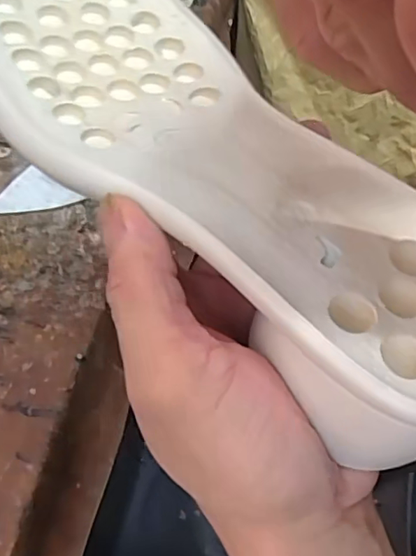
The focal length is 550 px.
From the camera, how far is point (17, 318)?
36.5cm

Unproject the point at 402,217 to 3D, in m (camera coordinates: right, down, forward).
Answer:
(0.057, -0.017, 0.162)

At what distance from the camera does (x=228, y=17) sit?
0.546m

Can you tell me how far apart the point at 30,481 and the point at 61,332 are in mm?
95

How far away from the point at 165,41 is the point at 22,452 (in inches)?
9.51

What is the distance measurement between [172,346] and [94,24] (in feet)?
0.511

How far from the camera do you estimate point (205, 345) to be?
0.146 metres

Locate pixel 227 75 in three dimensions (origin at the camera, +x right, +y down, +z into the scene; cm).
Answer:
(0.8, -7.6, 21.8)

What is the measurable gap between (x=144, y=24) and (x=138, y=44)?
12 mm

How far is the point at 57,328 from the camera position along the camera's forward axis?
1.185 feet

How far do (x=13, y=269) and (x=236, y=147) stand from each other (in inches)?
9.54

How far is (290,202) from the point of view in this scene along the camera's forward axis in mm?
167

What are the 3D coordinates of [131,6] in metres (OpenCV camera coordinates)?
(-0.032, -0.111, 0.241)

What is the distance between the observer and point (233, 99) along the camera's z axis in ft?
0.678

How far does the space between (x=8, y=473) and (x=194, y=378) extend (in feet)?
0.773

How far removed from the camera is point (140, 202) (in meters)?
0.165

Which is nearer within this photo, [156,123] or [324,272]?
[324,272]

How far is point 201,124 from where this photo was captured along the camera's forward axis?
20.3 centimetres

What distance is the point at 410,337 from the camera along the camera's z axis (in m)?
0.139
